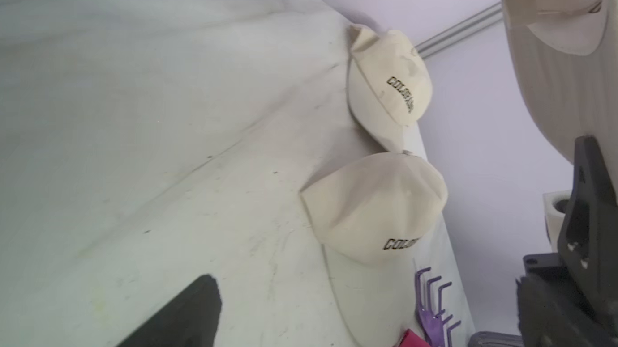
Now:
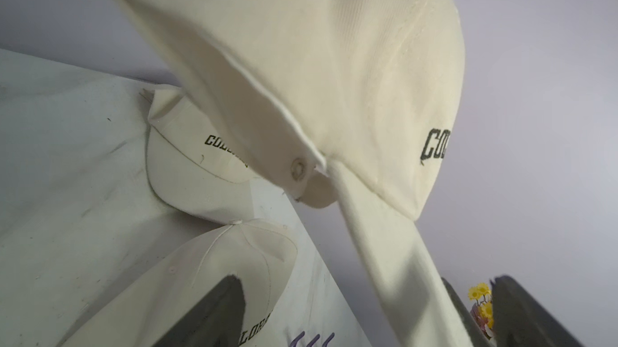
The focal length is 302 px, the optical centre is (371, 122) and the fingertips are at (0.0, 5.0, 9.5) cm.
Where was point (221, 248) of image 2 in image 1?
[401, 168]
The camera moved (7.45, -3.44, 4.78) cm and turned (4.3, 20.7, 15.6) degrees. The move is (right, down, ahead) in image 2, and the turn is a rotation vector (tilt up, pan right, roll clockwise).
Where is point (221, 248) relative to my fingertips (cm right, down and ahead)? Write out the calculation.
In image 1: (401, 168)
Lens distortion: small
With the camera's turn undone = (401, 168) rotated by (-4.3, -20.7, -15.6) degrees = (306, 198)
Parallax in x = 306 - 221 = 85 px
Pixels from centre = 306 - 371 = -65 px
Depth = (focal length · move right - pixels from centre · move ahead) / parallax = (302 · 7.45 - (-65) · 4.78) / 85 = (2249.9 - (-310.7)) / 85 = 2560.6 / 85 = 30.1 cm
Right of the camera ≈ -15.0 cm
Down from the camera ≈ 11.9 cm
From the fingertips = (right, down, depth) - fingertips = (-15.0, 11.9, 30.1) - (0.0, 5.0, 9.5) = (-15.0, 6.9, 20.6) cm
Between the fingers? no
